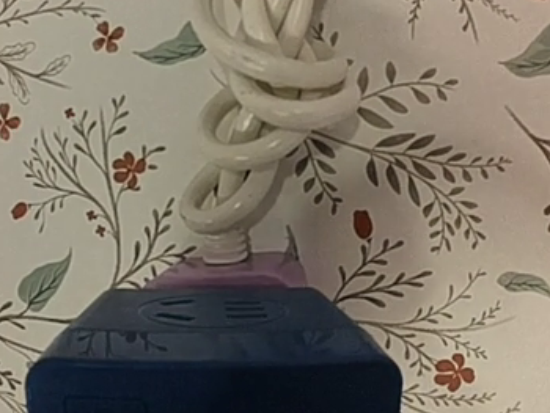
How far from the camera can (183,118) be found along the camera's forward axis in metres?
0.18

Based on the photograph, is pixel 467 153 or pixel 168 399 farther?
pixel 467 153

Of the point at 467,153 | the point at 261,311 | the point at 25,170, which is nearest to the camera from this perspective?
the point at 261,311

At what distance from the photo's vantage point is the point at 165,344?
0.272 ft

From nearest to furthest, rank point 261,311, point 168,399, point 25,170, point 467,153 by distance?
1. point 168,399
2. point 261,311
3. point 467,153
4. point 25,170

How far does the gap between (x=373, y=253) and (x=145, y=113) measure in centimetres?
9.2

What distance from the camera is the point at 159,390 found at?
7.4cm

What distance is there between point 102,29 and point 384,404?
16.3cm

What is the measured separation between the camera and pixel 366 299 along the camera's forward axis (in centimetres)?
17.8

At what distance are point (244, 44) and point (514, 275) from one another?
4.60 inches

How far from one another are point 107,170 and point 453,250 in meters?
0.12

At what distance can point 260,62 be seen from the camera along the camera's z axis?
0.14m

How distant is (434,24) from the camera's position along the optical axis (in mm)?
169

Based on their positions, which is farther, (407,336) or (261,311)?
(407,336)

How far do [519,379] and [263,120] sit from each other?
0.13 meters

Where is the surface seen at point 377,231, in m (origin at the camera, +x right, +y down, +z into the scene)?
(0.034, 0.008, 0.176)

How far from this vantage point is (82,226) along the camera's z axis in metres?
0.19

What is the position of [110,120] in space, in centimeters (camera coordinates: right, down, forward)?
(-5.9, -3.1, 18.5)

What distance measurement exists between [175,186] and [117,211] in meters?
0.02

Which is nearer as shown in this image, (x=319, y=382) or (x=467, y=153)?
(x=319, y=382)

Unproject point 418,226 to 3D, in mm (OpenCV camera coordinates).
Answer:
(48, 7, 174)

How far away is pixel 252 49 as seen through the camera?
5.47 inches

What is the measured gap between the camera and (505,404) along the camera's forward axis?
0.17 meters
